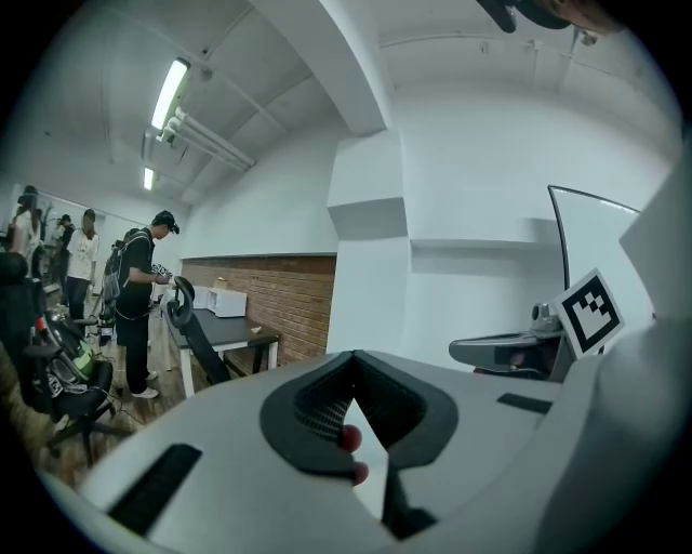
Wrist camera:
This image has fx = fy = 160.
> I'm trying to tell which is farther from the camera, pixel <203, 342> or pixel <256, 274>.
pixel <256, 274>
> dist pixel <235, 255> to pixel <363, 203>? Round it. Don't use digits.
one hundred sixty-two centimetres
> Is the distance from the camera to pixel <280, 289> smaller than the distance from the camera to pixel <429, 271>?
nope
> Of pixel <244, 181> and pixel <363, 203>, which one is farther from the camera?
pixel <244, 181>
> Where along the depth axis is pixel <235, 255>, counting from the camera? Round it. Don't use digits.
one hundred sixty-three centimetres
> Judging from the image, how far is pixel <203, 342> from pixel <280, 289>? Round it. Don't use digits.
eighty-two centimetres
